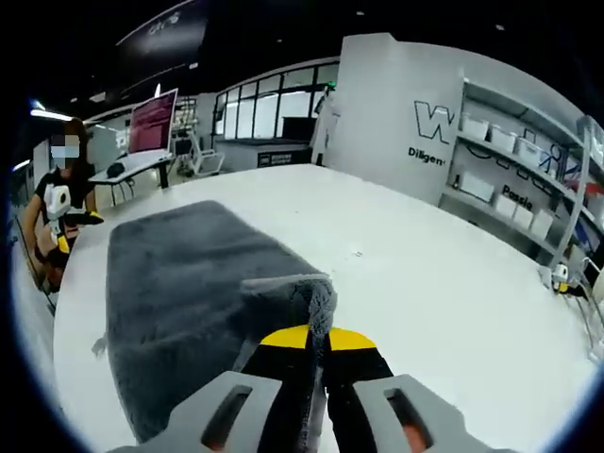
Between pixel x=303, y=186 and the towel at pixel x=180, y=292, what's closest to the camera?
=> the towel at pixel x=180, y=292
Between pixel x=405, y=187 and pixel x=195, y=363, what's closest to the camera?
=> pixel x=195, y=363
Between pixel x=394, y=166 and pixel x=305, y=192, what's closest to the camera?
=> pixel x=305, y=192
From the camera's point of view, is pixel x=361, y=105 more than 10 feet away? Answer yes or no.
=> no
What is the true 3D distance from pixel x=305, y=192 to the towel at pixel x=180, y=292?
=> 1.7 feet
